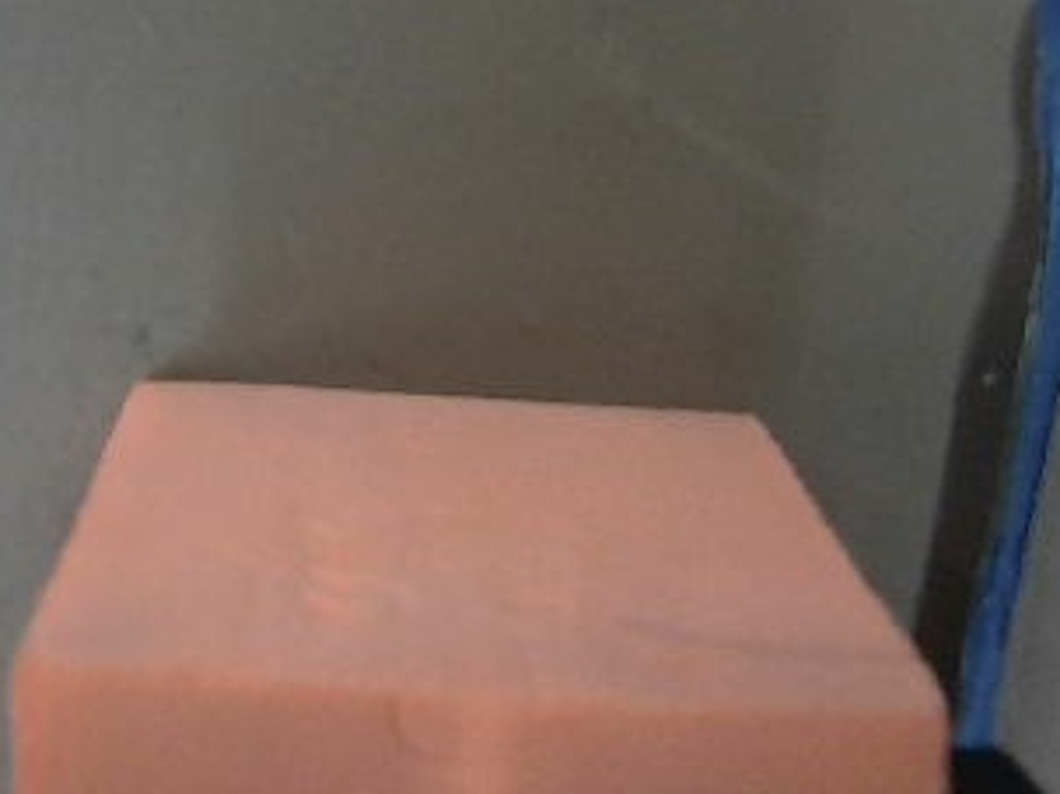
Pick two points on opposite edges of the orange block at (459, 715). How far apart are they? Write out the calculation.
Real size ≈ 5.9 cm
Edges: (15, 715), (942, 715)
Apparent size = 942 - 15 = 927 px
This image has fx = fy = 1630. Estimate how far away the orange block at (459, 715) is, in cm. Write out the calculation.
Distance from the camera = focal length * real size / apparent size = 1630 * 5.9 / 927 = 10.4 cm
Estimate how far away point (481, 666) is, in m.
0.107
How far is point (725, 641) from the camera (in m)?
0.112
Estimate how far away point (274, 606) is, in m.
0.114
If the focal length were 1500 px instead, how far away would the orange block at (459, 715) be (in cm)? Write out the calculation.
Distance from the camera = focal length * real size / apparent size = 1500 * 5.9 / 927 = 9.5 cm
